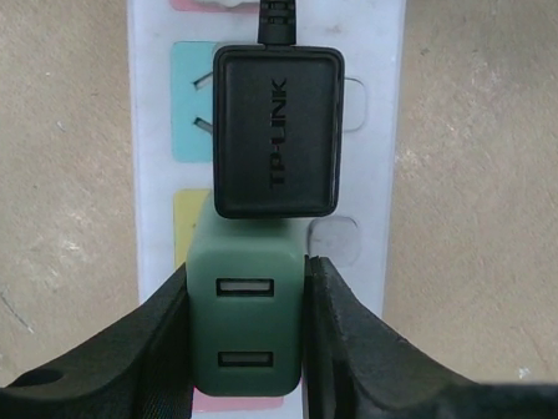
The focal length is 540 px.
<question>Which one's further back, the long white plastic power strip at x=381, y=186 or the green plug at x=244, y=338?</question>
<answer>The long white plastic power strip</answer>
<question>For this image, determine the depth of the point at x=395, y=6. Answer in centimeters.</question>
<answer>14.9 cm</answer>
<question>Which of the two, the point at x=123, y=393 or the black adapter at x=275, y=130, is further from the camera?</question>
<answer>The black adapter at x=275, y=130</answer>
